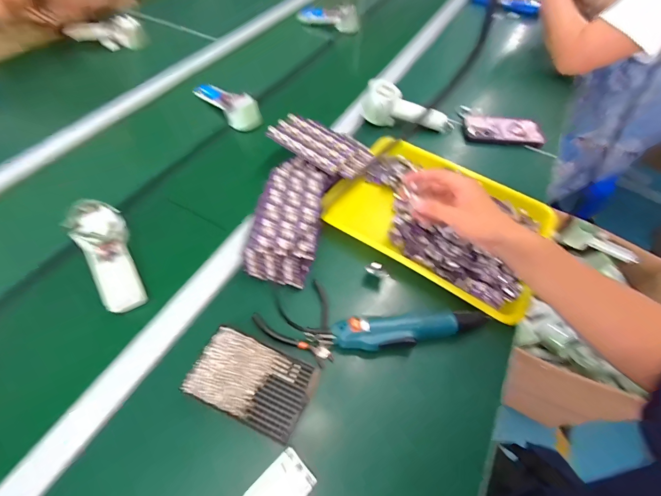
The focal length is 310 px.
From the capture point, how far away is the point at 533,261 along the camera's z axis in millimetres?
377

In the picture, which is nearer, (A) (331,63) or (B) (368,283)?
(B) (368,283)

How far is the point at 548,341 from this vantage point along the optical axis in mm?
766

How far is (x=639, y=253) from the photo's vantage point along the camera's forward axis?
0.867 meters

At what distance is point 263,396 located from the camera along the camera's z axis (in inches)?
14.24

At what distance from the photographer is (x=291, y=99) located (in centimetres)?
94.8

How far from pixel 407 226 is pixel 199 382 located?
368 millimetres

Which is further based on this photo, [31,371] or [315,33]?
[315,33]

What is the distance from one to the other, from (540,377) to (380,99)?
75.0cm

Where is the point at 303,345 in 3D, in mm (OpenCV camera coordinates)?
(-35, 127, 404)

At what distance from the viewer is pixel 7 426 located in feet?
1.824

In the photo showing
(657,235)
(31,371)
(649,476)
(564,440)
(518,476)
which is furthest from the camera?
(657,235)

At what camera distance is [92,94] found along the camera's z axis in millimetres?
894

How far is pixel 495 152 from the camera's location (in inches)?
26.74

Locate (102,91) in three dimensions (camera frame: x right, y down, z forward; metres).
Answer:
(-0.665, -0.458, 0.904)

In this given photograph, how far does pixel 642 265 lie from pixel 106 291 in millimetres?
1250

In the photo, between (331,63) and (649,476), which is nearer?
(649,476)

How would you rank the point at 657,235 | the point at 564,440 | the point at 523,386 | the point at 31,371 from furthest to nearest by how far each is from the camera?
the point at 657,235 → the point at 564,440 → the point at 523,386 → the point at 31,371

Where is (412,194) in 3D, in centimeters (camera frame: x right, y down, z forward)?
(11.4, -7.4, 43.1)

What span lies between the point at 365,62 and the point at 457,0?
0.572 m

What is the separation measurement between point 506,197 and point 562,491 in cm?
42.6

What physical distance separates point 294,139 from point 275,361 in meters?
0.364

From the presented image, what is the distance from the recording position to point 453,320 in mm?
400
